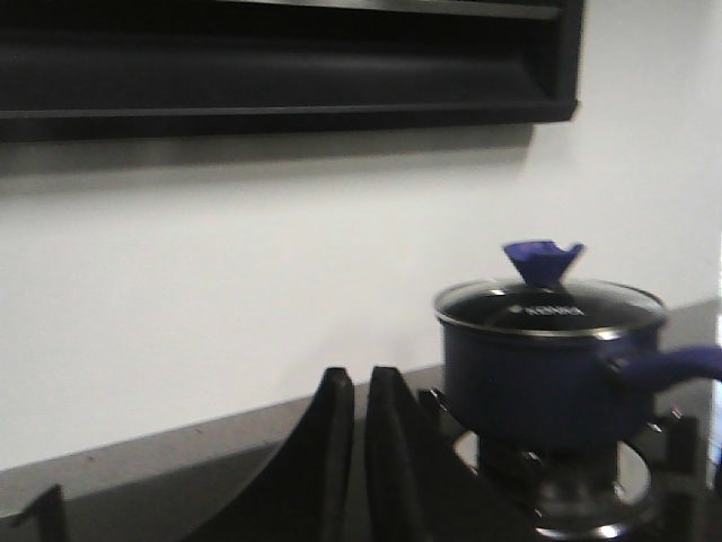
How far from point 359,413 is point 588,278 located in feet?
2.44

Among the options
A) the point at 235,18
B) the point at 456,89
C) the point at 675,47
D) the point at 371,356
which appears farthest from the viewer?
the point at 675,47

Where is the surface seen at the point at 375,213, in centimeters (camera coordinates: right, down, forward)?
(1.6, -3.9, 63.8)

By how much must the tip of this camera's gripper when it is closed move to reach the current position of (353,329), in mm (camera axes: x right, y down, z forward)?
(-9, 62, 532)

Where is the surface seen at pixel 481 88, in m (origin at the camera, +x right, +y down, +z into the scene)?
(0.133, -0.177, 0.621)

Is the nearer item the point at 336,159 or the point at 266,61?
the point at 266,61

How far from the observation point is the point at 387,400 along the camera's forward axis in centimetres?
9.5

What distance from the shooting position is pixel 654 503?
15.38 inches

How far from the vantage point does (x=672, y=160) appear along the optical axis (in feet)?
2.64

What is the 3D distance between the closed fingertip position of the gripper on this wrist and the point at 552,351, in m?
0.27

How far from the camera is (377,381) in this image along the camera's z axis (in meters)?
0.11

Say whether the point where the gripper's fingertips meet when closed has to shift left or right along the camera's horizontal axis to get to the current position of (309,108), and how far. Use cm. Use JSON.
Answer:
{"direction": "left", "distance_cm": 4.8}

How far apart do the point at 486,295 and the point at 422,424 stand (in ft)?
1.19

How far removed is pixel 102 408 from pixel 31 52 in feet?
1.08

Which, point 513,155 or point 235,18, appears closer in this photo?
point 235,18

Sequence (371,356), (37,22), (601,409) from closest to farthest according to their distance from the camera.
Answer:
(601,409)
(37,22)
(371,356)

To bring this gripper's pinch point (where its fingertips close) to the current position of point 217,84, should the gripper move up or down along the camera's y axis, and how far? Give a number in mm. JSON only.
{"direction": "up", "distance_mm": 179}

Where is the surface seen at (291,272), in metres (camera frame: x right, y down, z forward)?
(-0.077, 0.027, 0.609)

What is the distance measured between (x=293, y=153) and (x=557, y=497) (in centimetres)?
39.9

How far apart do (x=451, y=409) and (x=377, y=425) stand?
1.152 feet

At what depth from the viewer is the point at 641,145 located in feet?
2.55

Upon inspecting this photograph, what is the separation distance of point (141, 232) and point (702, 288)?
2.664ft

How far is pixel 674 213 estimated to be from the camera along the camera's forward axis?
820mm

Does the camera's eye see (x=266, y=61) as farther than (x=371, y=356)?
No

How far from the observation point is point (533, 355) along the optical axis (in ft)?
1.17

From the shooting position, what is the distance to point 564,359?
351 millimetres

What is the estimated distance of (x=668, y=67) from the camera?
774 mm
